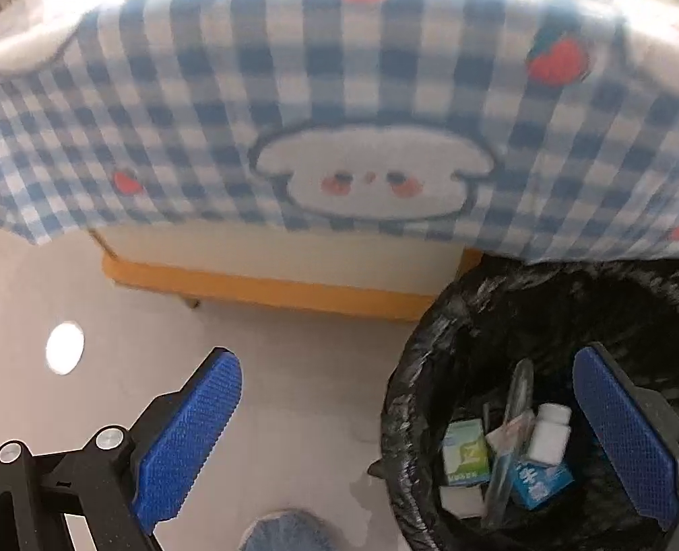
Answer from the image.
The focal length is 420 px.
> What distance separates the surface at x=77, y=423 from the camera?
51.6 cm
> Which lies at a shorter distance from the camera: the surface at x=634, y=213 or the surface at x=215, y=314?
The surface at x=634, y=213
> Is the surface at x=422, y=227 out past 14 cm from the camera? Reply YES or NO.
YES
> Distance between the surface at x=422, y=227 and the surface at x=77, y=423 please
59.5 cm
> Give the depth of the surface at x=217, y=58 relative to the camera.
15.5 cm
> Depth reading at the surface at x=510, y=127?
16.1 cm
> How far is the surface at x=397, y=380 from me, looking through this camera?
25.9 cm
